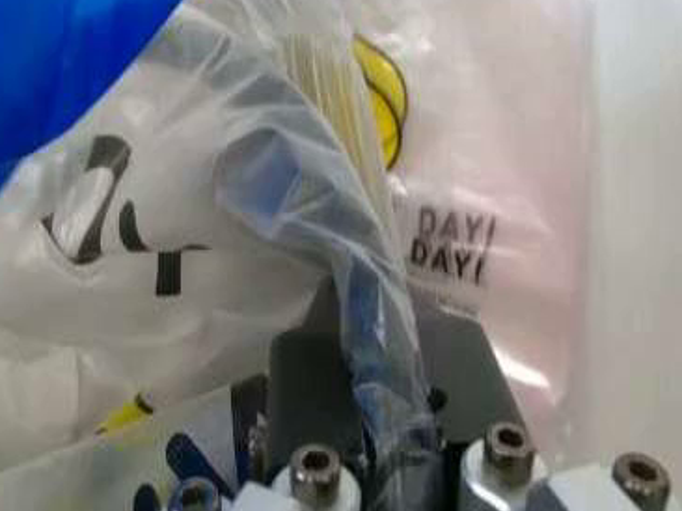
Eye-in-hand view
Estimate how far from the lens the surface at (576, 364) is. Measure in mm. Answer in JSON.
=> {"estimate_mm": 341}
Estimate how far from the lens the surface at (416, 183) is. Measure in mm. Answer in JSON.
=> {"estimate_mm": 378}
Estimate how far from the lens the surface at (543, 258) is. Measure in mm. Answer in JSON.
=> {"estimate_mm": 339}
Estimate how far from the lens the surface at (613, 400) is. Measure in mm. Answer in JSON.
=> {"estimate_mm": 434}
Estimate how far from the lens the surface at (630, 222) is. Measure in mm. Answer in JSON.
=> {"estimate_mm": 398}
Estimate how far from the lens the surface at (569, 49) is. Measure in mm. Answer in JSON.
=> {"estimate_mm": 301}
